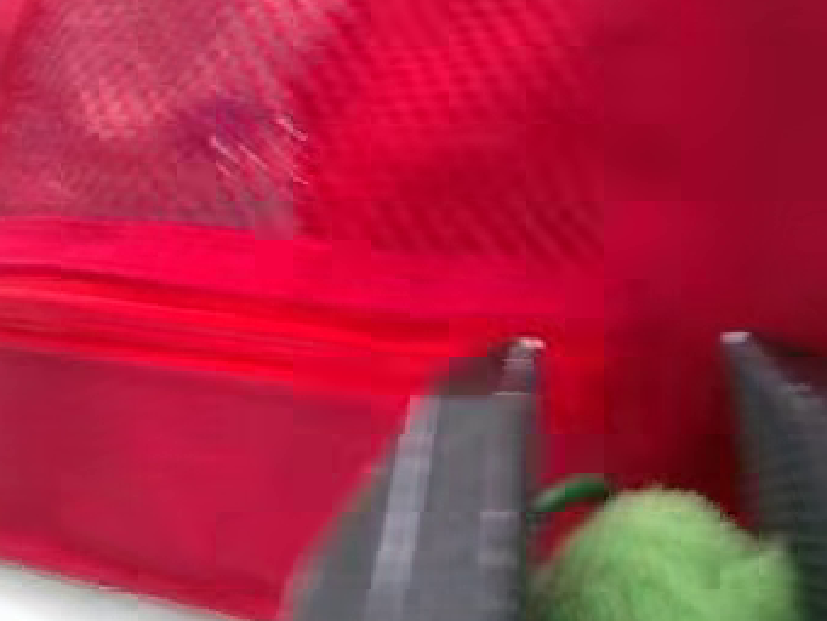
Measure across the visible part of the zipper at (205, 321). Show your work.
Physical size ≈ 1.0 cm
Edge pixels: (200, 366), (209, 294)
Size in the image = √((209 − 200)² + (366 − 294)²) = 73 px
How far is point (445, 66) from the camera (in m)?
0.129
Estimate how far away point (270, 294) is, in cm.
12.9
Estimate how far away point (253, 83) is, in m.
0.145
